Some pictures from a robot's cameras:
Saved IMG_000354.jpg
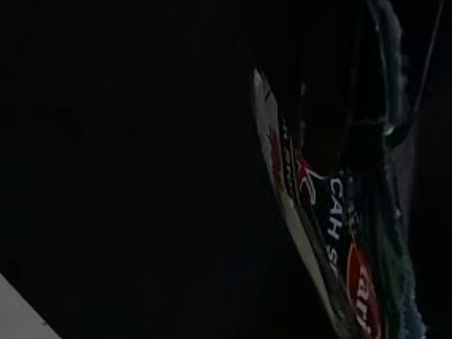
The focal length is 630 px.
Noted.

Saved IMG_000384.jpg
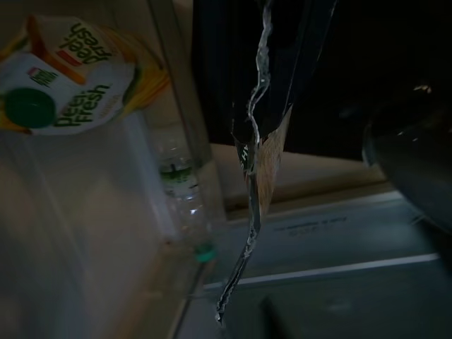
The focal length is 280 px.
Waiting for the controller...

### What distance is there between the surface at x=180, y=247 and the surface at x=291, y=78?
0.425 m

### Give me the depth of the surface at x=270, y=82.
0.069 m

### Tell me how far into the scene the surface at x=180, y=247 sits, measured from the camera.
0.460 m

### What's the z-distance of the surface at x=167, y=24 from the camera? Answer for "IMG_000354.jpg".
0.694 m

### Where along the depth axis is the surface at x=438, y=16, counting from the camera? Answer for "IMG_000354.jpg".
0.070 m

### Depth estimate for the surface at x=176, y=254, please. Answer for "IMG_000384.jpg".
0.450 m

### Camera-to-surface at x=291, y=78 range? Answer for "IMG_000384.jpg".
0.068 m

